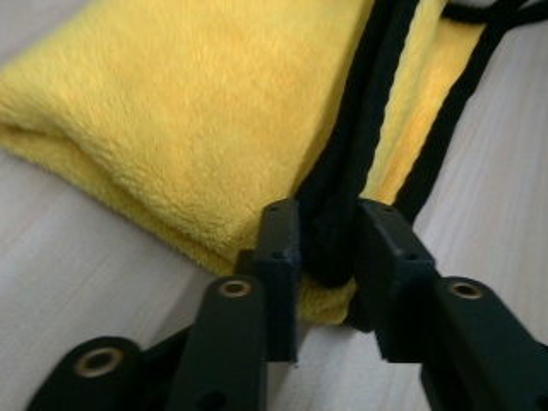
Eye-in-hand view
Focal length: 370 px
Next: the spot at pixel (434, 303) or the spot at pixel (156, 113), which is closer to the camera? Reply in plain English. In this photo, of the spot at pixel (434, 303) and the spot at pixel (156, 113), the one closer to the camera is the spot at pixel (434, 303).
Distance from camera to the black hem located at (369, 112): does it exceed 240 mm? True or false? false
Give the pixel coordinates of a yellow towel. (190, 112)
